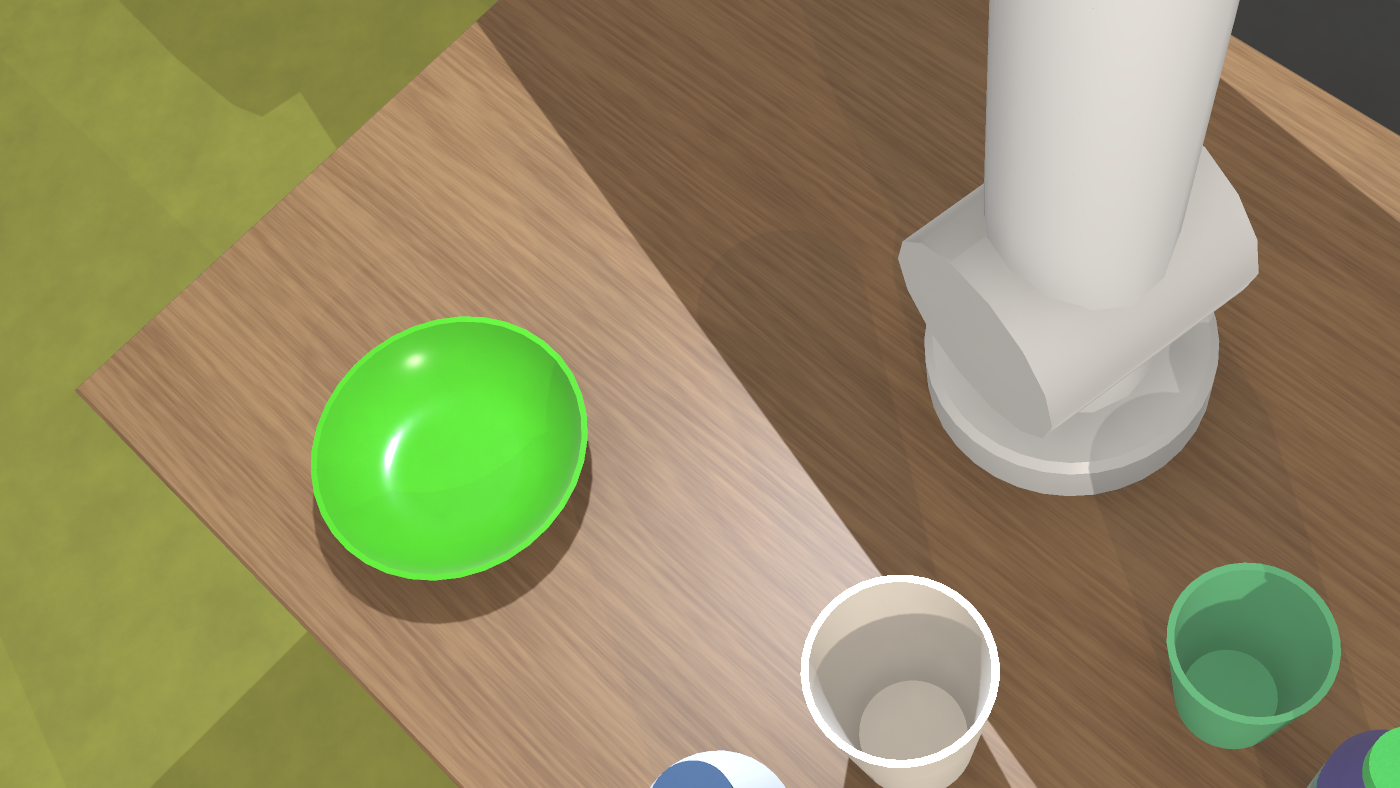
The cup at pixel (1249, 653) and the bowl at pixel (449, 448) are 15 in apart.
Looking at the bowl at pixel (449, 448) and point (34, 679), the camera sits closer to the bowl at pixel (449, 448).
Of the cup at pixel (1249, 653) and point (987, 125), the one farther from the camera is the cup at pixel (1249, 653).
